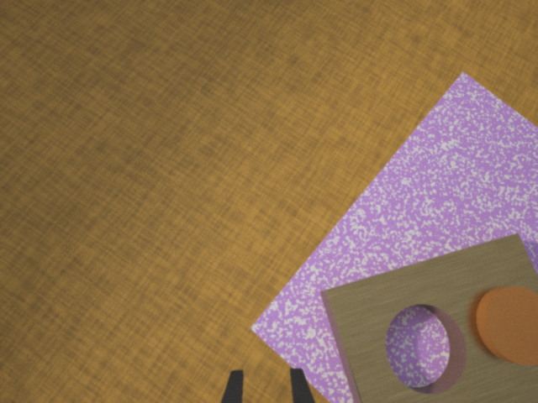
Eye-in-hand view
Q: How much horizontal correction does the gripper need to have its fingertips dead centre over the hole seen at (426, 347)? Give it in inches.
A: 4in.
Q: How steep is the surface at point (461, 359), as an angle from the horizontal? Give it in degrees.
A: 90°.
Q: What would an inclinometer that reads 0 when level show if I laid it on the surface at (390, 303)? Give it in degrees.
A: 0°.
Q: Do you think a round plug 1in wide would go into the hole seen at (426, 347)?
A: Yes.
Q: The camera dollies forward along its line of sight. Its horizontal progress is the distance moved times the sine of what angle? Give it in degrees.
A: 16°.
